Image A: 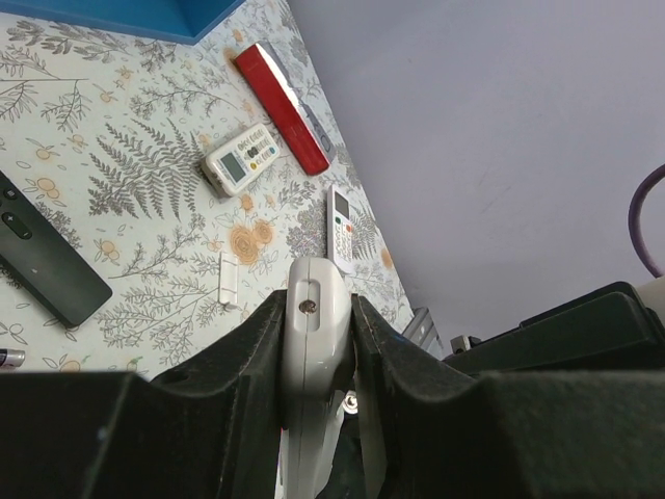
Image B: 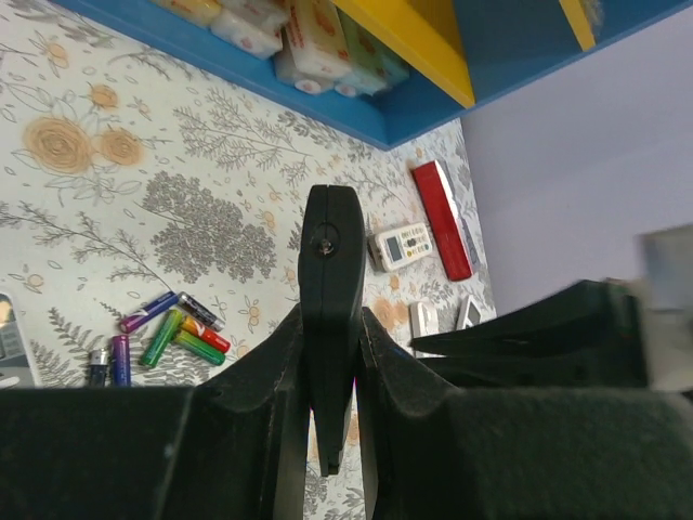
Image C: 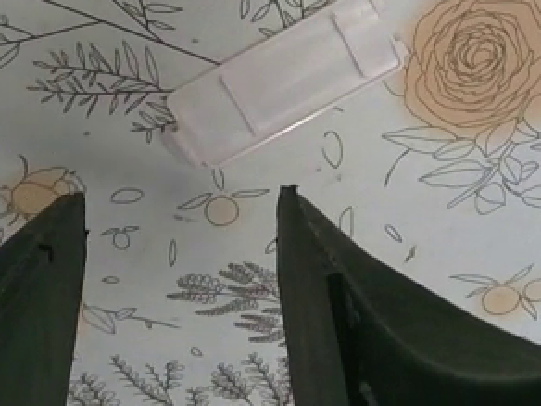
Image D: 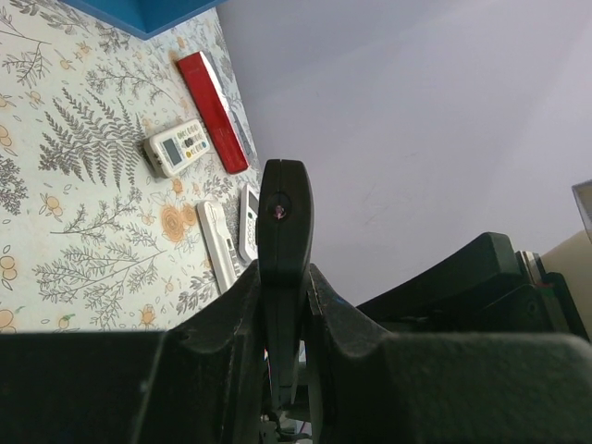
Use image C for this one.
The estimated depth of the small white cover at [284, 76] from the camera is 17.7 cm.
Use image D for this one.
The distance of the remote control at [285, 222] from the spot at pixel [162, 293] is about 32.8 cm.
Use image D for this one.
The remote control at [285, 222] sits 8.6 cm from the camera.
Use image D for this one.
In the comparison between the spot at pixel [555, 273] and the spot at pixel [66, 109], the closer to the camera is the spot at pixel [555, 273].
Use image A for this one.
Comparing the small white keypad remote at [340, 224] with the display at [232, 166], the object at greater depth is the small white keypad remote.
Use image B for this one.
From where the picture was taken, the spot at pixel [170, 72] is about 36.0 cm away.
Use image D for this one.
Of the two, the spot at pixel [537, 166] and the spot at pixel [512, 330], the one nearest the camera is the spot at pixel [512, 330].
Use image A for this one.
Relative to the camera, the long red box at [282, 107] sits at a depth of 54.9 cm.
